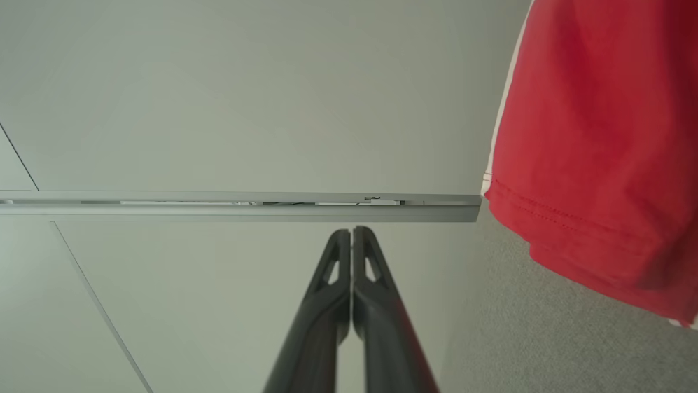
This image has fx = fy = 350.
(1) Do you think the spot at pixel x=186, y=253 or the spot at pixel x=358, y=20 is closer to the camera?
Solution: the spot at pixel x=358, y=20
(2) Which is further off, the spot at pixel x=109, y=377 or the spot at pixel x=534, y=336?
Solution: the spot at pixel x=109, y=377
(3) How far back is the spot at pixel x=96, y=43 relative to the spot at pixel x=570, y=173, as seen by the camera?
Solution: 471mm
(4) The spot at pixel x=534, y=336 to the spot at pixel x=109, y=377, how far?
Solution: 1495mm
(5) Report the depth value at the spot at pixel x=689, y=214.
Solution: 107mm
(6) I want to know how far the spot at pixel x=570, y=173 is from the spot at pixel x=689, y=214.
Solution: 44mm
